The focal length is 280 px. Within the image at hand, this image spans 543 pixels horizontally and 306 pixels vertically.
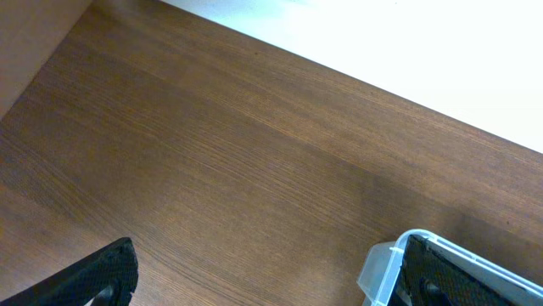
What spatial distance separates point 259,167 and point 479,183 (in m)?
0.356

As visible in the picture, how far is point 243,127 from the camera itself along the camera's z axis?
0.468 m

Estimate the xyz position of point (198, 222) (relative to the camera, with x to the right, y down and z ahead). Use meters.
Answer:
(-0.114, 0.107, 0.429)

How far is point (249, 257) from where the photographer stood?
415 millimetres

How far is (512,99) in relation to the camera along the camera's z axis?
0.381 meters

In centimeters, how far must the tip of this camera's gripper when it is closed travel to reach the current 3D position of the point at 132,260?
4.7

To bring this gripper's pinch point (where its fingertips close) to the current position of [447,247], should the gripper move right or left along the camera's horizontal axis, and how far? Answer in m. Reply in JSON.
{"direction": "right", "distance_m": 0.190}

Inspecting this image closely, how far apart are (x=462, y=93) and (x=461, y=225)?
0.203m

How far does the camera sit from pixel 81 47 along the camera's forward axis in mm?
512

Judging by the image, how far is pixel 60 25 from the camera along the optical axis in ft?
1.653

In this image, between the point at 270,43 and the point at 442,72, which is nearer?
the point at 442,72

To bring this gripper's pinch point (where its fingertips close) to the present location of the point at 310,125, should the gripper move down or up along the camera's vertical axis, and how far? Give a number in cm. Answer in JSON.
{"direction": "up", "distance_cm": 8.2}

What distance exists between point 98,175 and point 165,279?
0.200 metres

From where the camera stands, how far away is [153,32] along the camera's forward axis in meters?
0.519

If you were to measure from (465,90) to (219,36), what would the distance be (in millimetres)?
421

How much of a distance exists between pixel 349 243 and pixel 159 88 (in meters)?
0.412

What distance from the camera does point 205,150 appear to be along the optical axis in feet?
1.505

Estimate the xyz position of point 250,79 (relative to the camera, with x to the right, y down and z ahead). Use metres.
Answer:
(-0.038, -0.132, 0.491)

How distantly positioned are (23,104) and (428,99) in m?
0.702

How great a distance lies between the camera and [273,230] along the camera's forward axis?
0.424m

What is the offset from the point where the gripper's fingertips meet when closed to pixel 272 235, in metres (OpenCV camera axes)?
(0.002, 0.091, 0.328)

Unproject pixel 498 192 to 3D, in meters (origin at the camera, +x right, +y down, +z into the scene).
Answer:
(0.361, 0.062, 0.435)

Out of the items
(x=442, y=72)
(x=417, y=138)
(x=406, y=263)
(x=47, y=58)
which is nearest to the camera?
(x=406, y=263)

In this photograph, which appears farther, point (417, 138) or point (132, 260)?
point (417, 138)

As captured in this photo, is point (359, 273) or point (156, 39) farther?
point (156, 39)

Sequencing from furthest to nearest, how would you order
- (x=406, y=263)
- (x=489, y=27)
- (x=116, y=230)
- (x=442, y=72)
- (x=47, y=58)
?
1. (x=47, y=58)
2. (x=116, y=230)
3. (x=442, y=72)
4. (x=489, y=27)
5. (x=406, y=263)

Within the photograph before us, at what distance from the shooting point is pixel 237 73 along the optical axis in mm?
495
